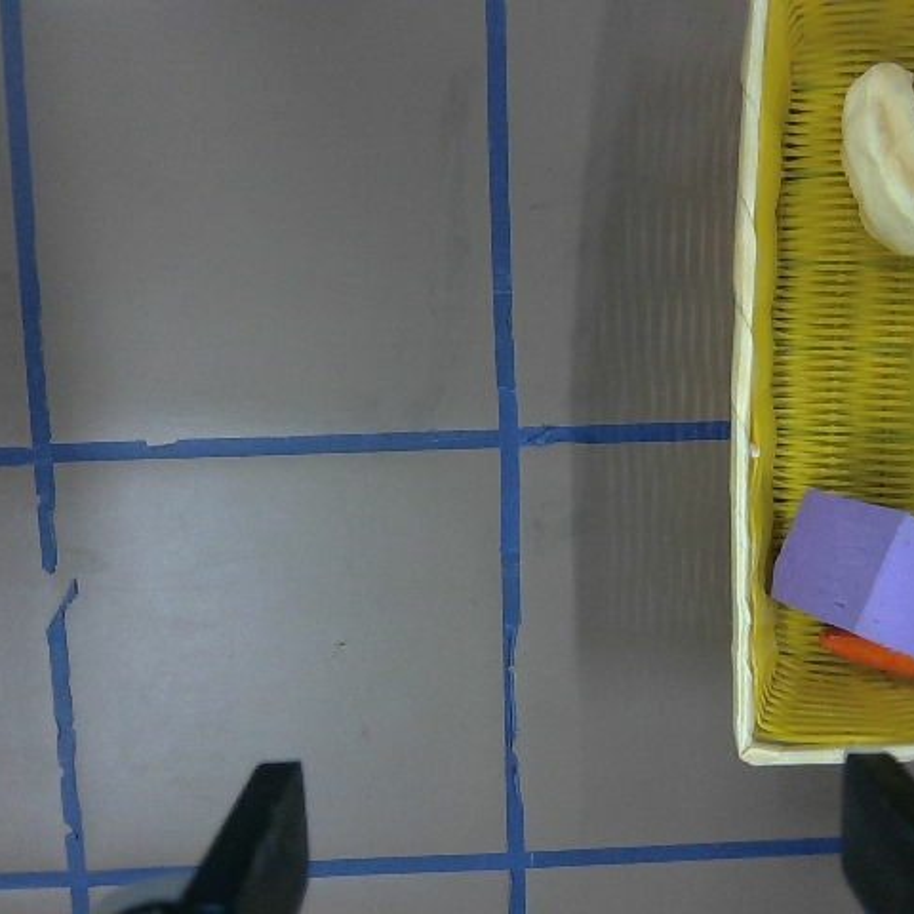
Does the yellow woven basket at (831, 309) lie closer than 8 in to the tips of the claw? No
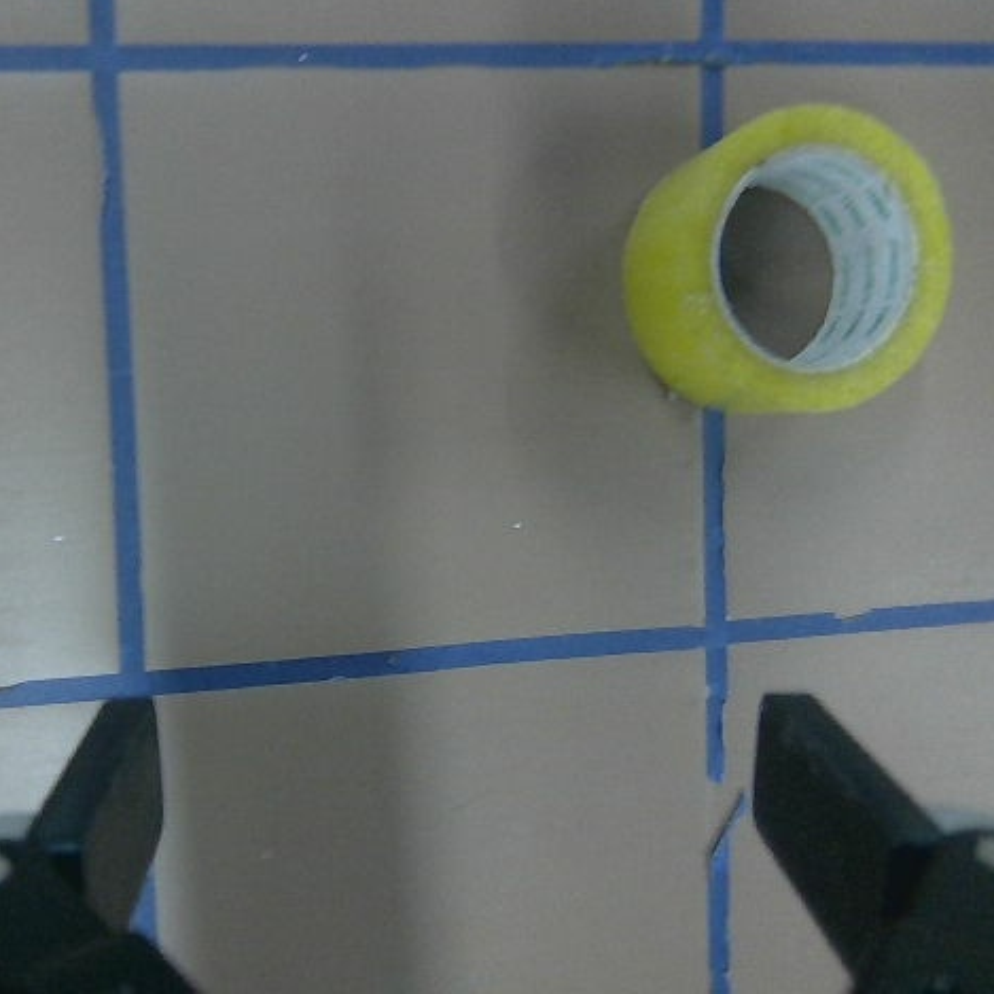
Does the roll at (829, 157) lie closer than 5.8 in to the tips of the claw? No
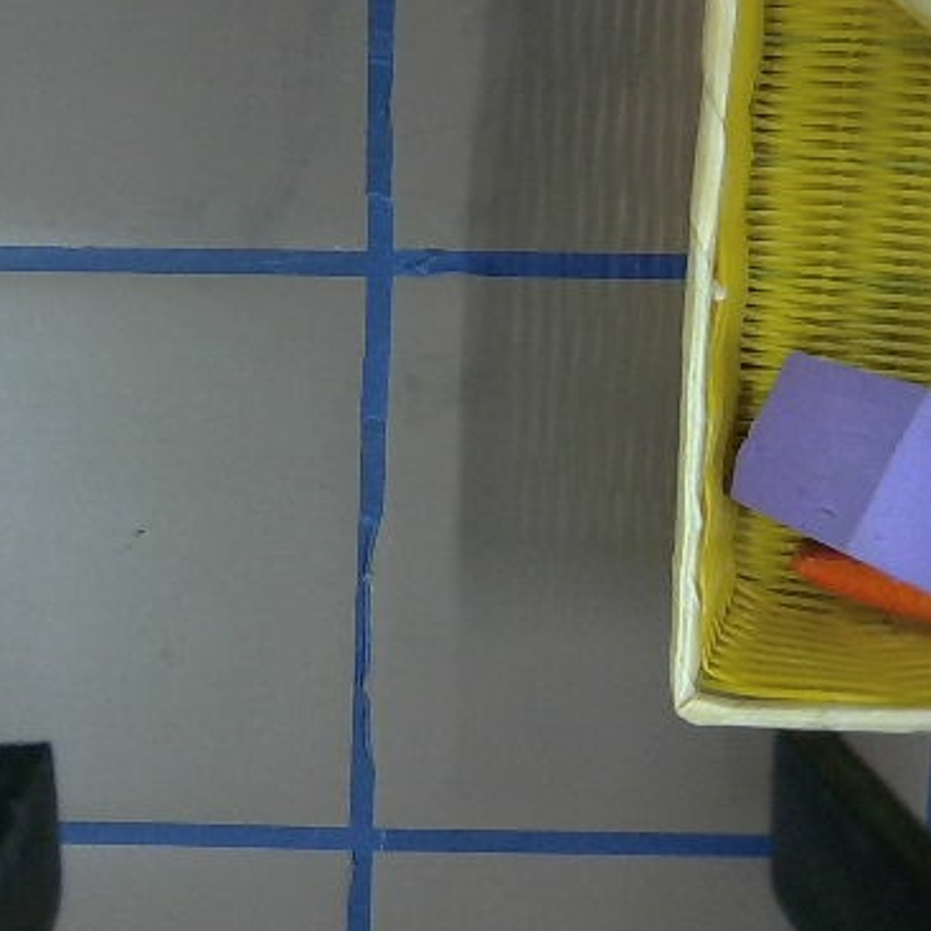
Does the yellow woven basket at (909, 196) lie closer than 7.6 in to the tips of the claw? No
